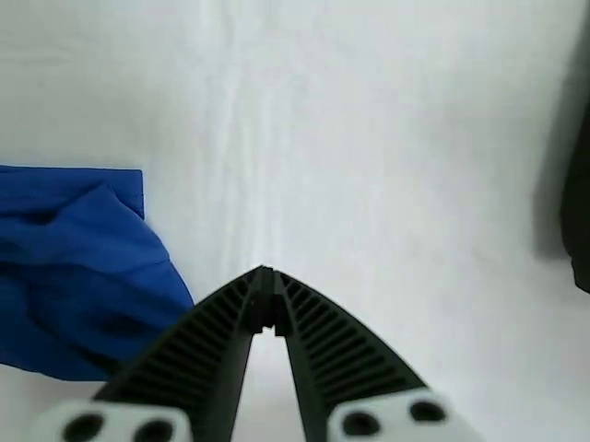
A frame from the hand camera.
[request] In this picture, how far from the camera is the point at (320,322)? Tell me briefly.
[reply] 104mm or so.
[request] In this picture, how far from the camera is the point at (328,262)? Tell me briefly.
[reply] 203mm or so.
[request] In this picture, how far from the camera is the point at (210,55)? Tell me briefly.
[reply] 184mm or so.
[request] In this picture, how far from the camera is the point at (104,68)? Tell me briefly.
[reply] 188mm or so.
